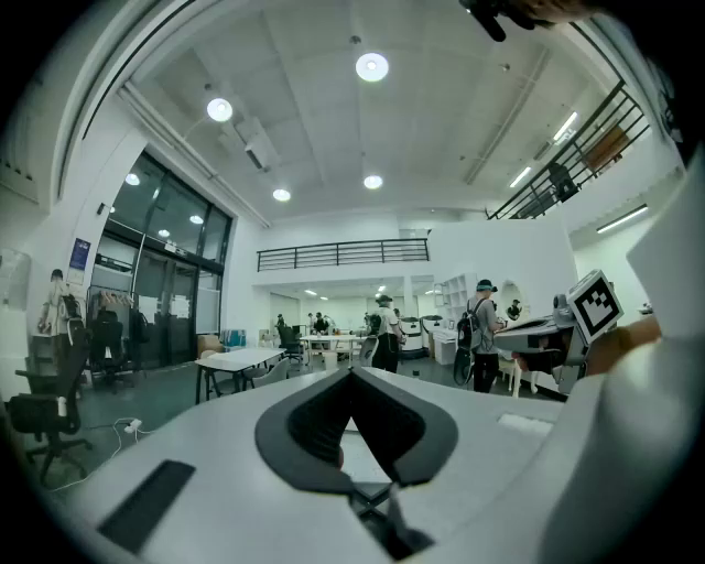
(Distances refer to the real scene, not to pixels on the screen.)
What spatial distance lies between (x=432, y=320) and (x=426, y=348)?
30.19 inches

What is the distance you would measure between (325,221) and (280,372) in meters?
5.458

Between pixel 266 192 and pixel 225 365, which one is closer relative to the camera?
pixel 225 365

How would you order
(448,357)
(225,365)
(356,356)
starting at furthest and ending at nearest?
1. (356,356)
2. (448,357)
3. (225,365)

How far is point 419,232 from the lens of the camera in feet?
22.849

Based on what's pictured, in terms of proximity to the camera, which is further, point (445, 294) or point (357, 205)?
point (357, 205)

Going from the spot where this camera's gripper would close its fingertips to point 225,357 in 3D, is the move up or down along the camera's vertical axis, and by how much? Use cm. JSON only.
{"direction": "down", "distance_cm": 83.5}

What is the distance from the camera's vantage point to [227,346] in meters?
3.289

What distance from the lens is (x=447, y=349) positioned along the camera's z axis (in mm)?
3191

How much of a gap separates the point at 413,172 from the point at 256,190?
5591 millimetres

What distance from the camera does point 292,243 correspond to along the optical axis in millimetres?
5862

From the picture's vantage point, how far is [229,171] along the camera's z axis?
3786 millimetres

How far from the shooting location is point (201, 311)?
3631 mm

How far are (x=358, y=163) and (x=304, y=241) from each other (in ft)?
10.662

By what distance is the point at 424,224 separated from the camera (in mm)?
6900

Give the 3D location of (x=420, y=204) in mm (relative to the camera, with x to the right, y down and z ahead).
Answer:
(2571, -2935, 5546)

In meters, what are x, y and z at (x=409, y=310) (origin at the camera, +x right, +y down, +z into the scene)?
(1.754, 0.792, 4.789)

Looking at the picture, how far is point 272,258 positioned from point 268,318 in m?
2.543

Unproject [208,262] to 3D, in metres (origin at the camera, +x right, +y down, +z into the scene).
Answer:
(-4.072, -0.605, 3.926)

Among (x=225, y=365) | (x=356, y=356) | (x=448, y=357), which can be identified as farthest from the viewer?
(x=356, y=356)

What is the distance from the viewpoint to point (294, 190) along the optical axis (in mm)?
5477

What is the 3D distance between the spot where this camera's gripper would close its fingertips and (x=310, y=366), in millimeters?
4184

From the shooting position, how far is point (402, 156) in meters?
4.400

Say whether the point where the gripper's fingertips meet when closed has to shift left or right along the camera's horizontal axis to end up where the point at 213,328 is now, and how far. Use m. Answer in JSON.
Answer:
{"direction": "left", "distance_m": 4.023}

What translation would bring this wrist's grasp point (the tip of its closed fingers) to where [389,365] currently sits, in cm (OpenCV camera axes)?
(62.3, 127.2, 240.0)

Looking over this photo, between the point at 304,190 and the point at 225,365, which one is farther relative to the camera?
the point at 304,190

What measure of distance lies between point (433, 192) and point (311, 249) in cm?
507.1
